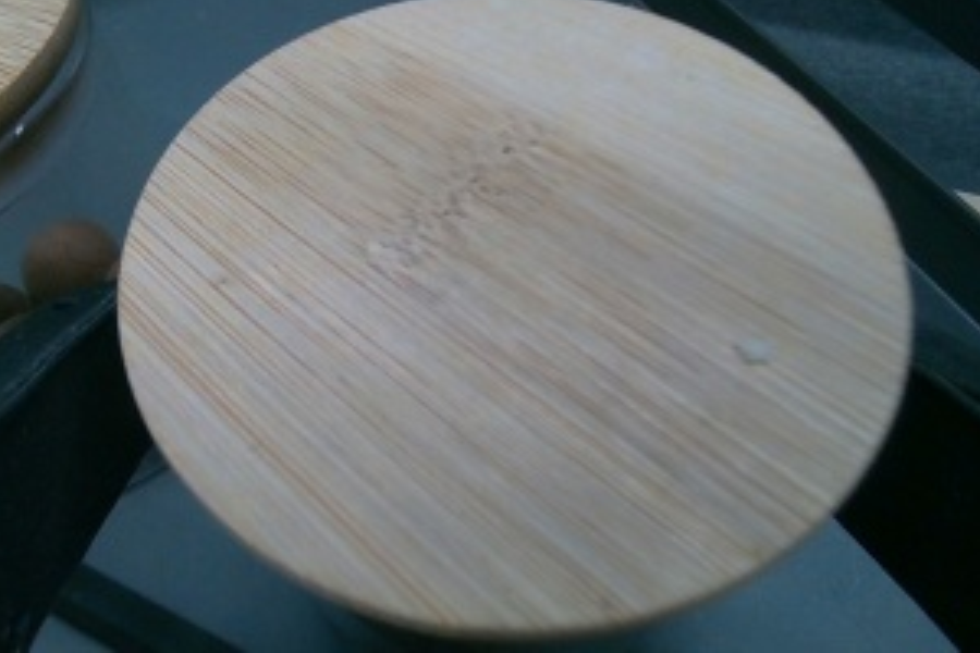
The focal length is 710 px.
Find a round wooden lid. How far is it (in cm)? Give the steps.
Pixel: (517, 328)
Endpoints: (122, 316), (909, 316)
Size in pixels = 909 - 122 = 787 px
True size ≈ 6.1 cm
Depth = focal length × true size / size in pixels = 710 × 6.1 / 787 = 5.5 cm
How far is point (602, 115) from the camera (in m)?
0.07
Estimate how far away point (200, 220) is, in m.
0.07
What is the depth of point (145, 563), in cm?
13.2
